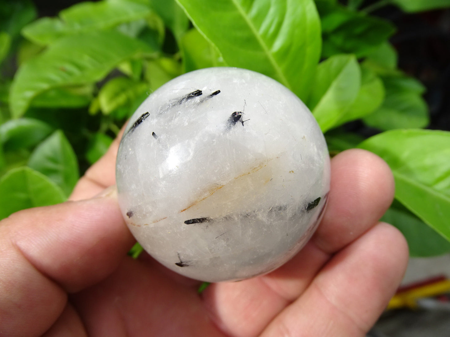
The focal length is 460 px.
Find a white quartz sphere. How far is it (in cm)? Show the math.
Location: (222, 175)
Endpoints: (182, 274), (262, 74)
Apparent size = sqrt((262 - 182)^2 + (274 - 74)^2) = 215 px
Physical size ≈ 5.8 cm
Depth = focal length * physical size / apparent size = 460 * 5.8 / 215 = 12.4 cm
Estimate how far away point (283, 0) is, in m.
0.15
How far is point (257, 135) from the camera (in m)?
0.12
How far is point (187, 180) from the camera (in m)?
0.12
